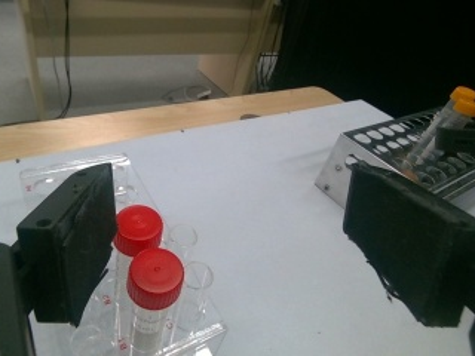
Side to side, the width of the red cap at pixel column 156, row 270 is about 2.0 centimeters.
